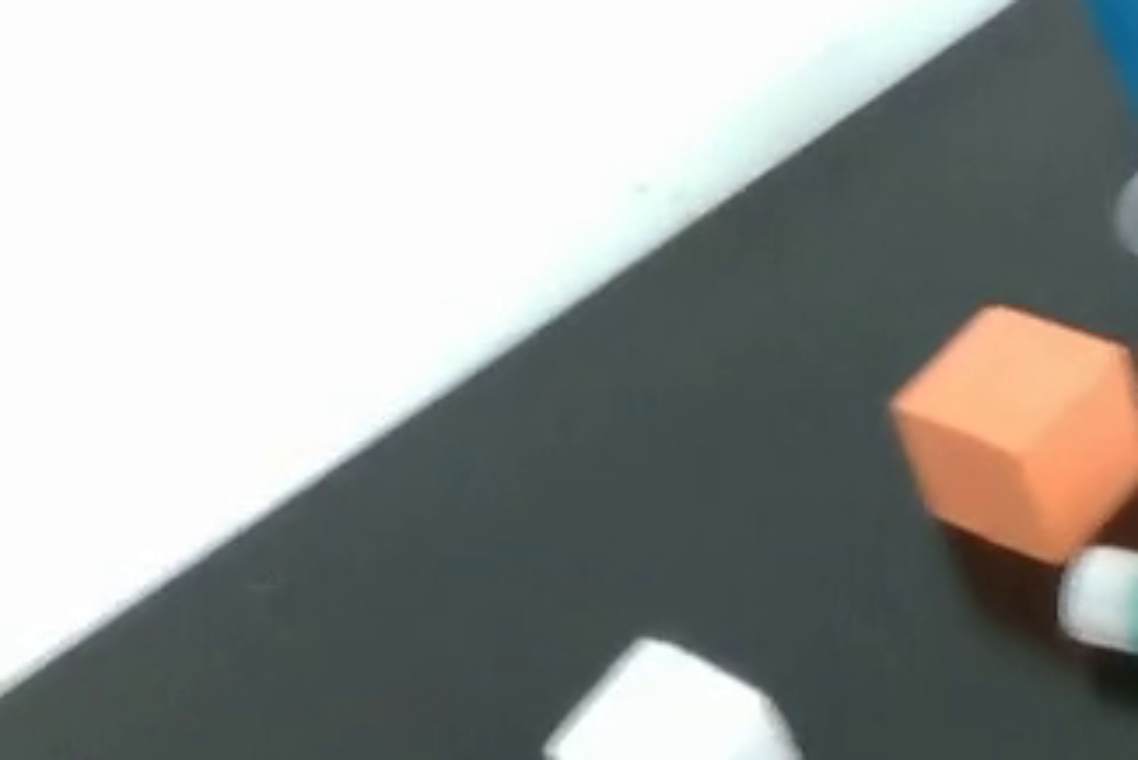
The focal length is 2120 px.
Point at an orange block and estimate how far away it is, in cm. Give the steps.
Location: (1024, 425)
Edges: (945, 346), (1111, 512)
Apparent size = sqrt((1111 - 945)^2 + (512 - 346)^2) = 235 px
Actual size ≈ 5.1 cm
Distance from the camera = focal length * actual size / apparent size = 2120 * 5.1 / 235 = 46.0 cm
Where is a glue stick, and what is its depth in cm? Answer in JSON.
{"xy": [1125, 600], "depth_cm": 42.7}
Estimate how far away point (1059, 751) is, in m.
0.429
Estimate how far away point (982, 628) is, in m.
0.463
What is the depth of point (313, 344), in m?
0.597
